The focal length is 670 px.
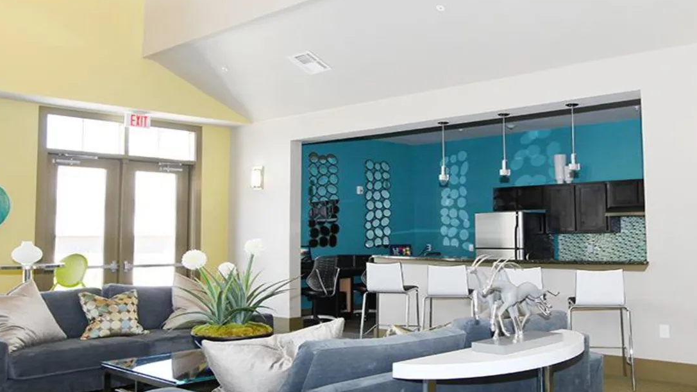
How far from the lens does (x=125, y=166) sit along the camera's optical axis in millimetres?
8640

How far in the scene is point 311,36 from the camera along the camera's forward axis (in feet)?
22.4

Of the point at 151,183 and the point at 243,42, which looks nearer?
the point at 243,42

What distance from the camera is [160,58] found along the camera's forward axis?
27.4ft

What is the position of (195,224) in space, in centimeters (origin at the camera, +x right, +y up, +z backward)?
(-198, -38, -910)

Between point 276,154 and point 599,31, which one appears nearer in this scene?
point 599,31

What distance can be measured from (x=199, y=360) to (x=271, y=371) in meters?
1.60

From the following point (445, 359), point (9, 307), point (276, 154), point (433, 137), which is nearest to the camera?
point (445, 359)

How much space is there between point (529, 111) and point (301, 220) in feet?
14.1

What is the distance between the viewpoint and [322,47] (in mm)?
6926

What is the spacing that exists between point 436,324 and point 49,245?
14.6ft

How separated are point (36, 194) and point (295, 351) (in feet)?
19.5

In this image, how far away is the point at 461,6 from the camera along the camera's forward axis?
562 cm

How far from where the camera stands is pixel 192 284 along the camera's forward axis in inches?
227

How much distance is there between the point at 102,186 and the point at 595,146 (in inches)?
249

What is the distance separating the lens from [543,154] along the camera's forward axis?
9402 millimetres

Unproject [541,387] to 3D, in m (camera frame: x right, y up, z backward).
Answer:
(0.94, -0.93, -3.16)

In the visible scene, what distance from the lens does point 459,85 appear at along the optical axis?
22.4 ft

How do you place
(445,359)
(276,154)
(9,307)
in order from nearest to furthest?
(445,359), (9,307), (276,154)

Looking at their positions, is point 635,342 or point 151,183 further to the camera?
point 151,183

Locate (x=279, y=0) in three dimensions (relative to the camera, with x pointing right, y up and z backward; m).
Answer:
(-0.63, 1.83, -6.43)

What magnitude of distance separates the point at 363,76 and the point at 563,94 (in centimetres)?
221

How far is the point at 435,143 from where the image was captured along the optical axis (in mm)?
10994
